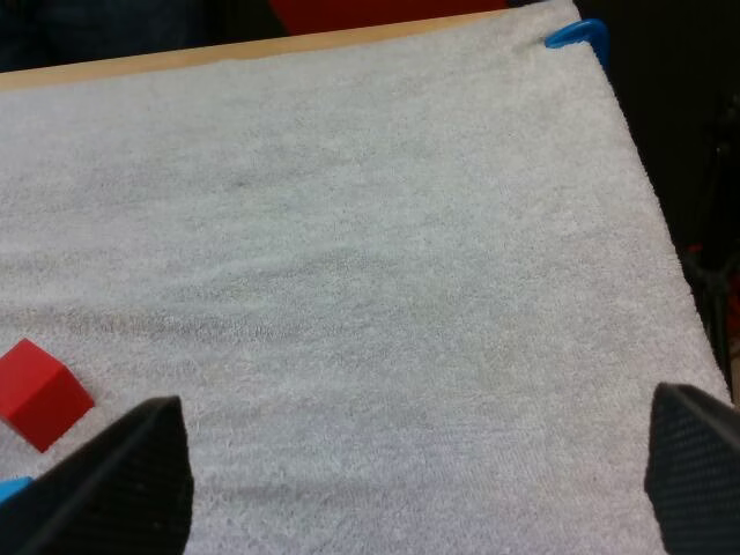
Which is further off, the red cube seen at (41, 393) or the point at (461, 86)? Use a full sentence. Looking at the red cube seen at (41, 393) and the point at (461, 86), the one further back is the point at (461, 86).
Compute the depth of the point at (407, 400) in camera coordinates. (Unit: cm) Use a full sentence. Looking through the camera, the point at (407, 400) is about 38.3 centimetres away.
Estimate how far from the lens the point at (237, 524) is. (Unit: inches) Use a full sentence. From the viewpoint of this photo, the point at (237, 524) is 13.7 inches away.
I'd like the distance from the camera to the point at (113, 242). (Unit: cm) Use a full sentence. The estimated depth of the point at (113, 242) from the camera is 50.6 centimetres.
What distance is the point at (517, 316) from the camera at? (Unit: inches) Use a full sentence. The depth of the point at (517, 316) is 16.3 inches.
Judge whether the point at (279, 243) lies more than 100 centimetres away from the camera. No.
